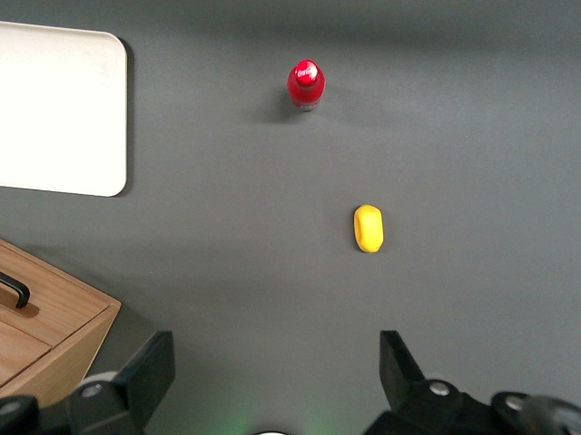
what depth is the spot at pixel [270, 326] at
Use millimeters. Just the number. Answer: 657
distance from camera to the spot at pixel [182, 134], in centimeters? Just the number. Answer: 59.0
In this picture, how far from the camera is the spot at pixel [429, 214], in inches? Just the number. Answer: 24.1
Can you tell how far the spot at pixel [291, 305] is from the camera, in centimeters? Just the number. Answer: 64.8
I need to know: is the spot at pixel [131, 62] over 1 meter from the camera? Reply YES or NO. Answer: NO
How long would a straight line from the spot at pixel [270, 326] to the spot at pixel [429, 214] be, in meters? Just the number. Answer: 0.356
